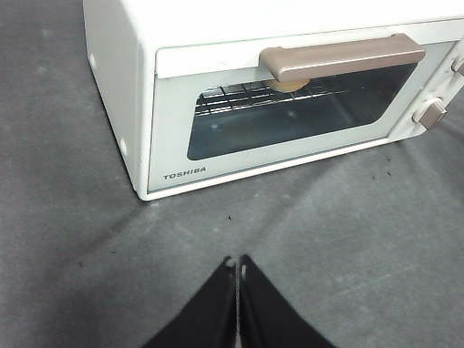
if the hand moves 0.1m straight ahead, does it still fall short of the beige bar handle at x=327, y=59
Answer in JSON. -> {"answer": true}
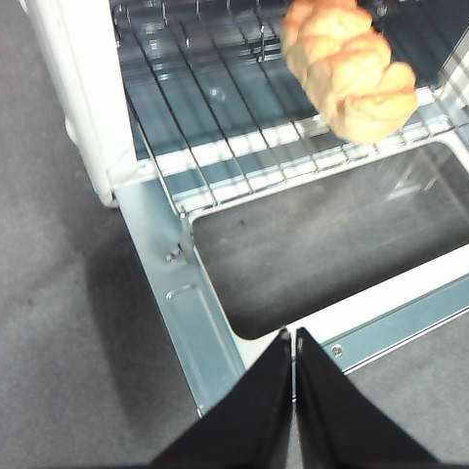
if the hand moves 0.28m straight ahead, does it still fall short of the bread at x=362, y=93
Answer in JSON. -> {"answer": false}
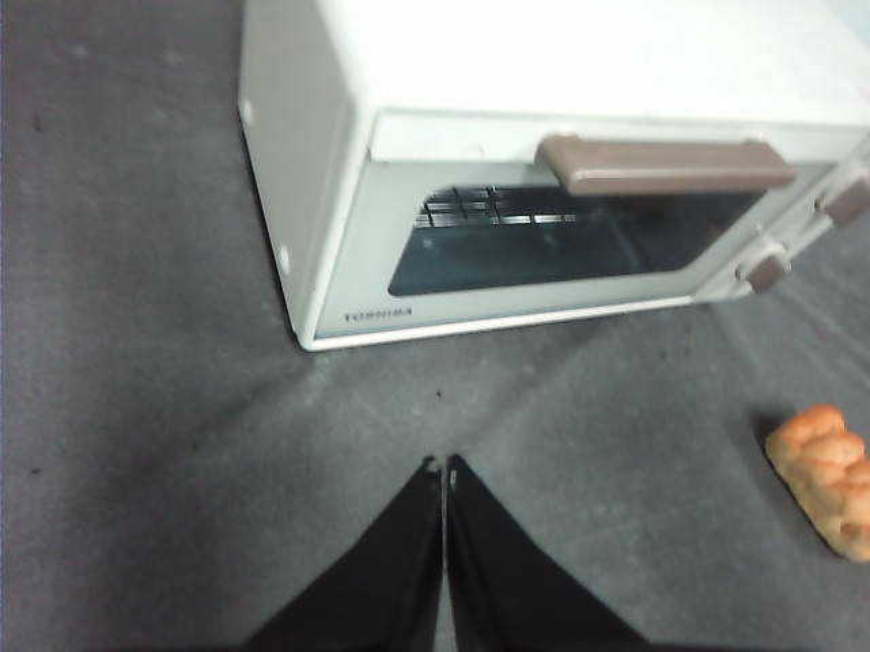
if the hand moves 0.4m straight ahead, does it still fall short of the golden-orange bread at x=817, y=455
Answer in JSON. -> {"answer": false}
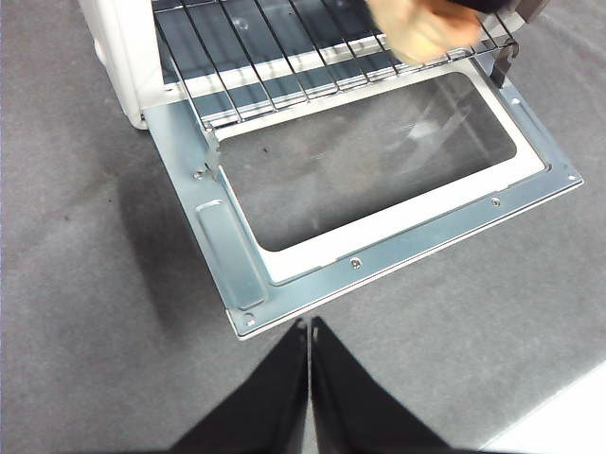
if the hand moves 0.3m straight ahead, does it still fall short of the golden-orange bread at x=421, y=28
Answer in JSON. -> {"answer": false}
